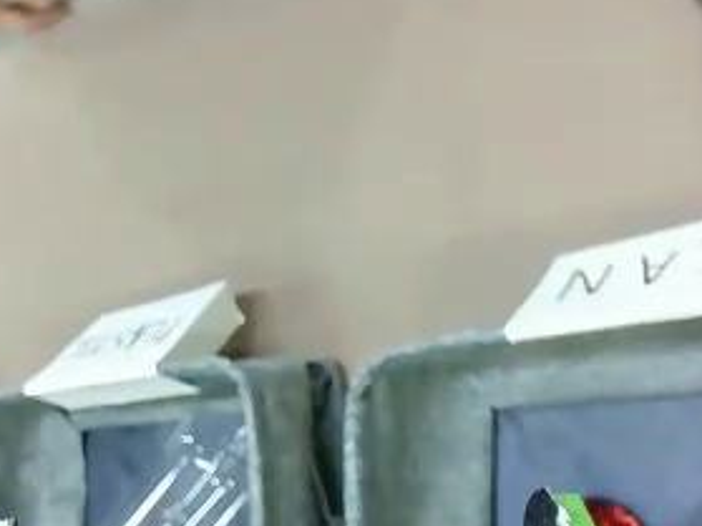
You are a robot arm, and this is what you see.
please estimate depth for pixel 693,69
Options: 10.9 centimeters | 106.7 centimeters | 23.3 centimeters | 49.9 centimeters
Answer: 49.9 centimeters
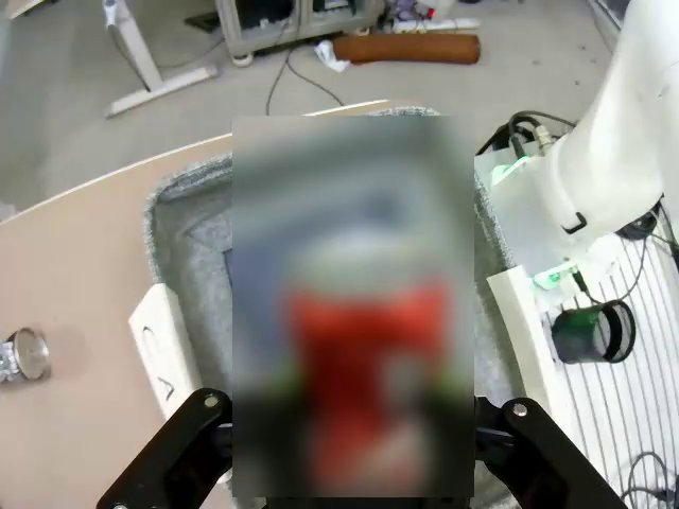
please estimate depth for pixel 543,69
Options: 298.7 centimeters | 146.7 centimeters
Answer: 146.7 centimeters
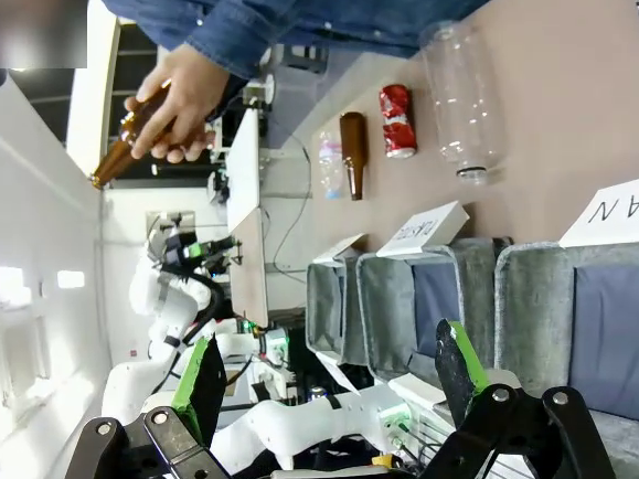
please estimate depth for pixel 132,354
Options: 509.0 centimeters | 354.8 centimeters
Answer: 509.0 centimeters
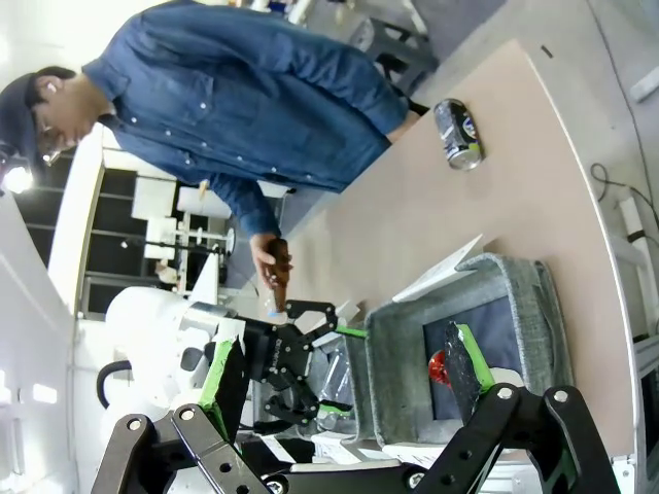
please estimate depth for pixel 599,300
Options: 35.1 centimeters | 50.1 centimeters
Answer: 35.1 centimeters
